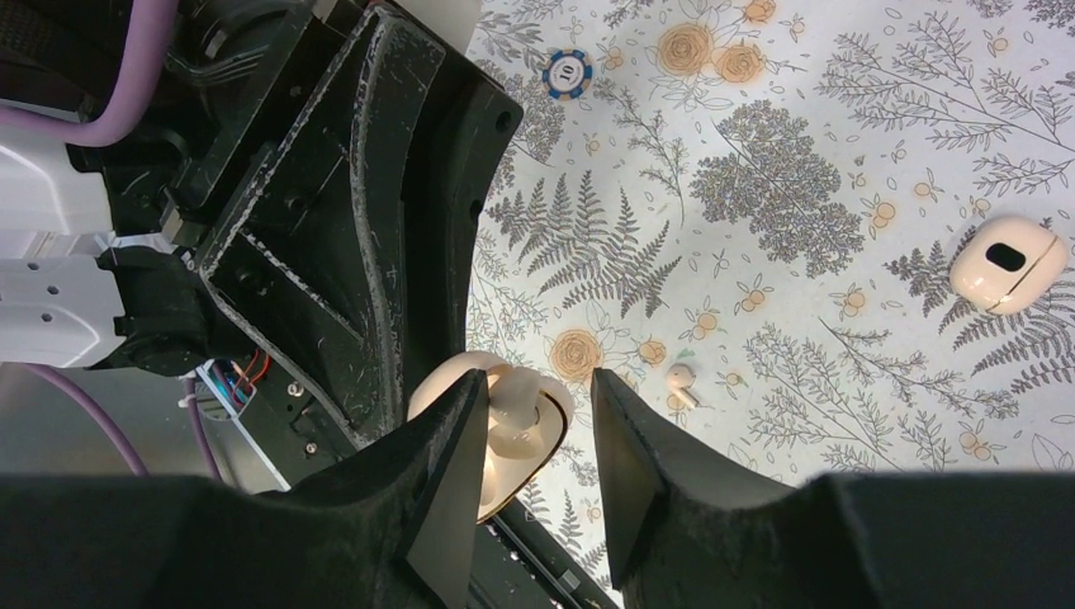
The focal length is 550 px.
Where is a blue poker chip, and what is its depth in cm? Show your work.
Pixel: (569, 70)
Edge pixels: (541, 74), (592, 74)
Size in pixels = 592 - 541 = 51 px
True size ≈ 4.0 cm
Depth = focal length * true size / size in pixels = 550 * 4.0 / 51 = 43.1 cm
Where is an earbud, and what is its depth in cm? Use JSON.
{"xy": [681, 377], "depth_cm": 38.5}
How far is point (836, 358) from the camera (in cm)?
35.8
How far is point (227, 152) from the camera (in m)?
0.159
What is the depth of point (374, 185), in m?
0.151
